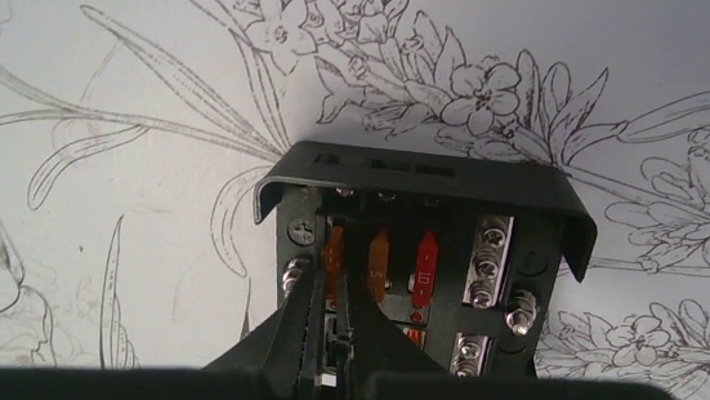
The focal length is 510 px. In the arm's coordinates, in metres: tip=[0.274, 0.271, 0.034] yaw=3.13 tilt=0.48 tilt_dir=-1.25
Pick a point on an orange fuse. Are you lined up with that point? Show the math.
Orange fuse: at (379, 248)
Spot straight below the gripper: (334, 236)
Gap right in the picture: about 0.018 m
Gap up in the picture: about 0.012 m, after correcting for the viewing angle (in raw pixels, the point is below the landing spot)
Picture right, in the arm's axes = (cos(yaw), sin(yaw)) = (cos(3.13), sin(3.13)) = (-1.000, 0.012)
Picture up, in the arm's axes = (-sin(yaw), cos(yaw)) = (-0.012, -1.000)
Move = gap right * picture right + gap up * picture up = 0.018 * (-1.000, 0.012) + 0.012 * (-0.012, -1.000) = (-0.018, -0.012) m
New position = tip + move = (0.274, 0.271) + (-0.018, -0.012) = (0.256, 0.259) m
Length of the move = sqrt((-0.018)^2 + (-0.012)^2) = 0.022 m
Lined up (within 0.02 m)? 0.022 >= 0.02, so no
